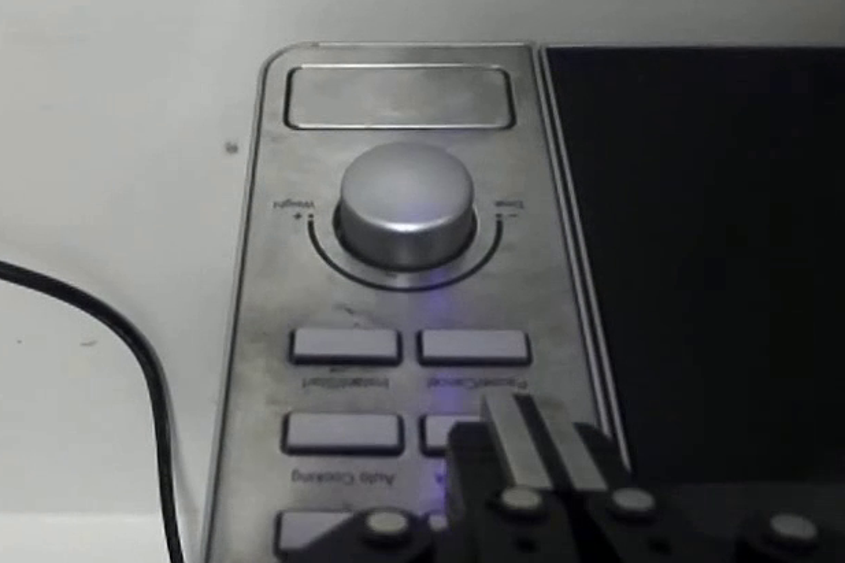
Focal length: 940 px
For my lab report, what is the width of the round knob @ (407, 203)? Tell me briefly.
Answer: Something like 3 cm.
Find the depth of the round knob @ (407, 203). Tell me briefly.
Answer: Close to 21 cm.
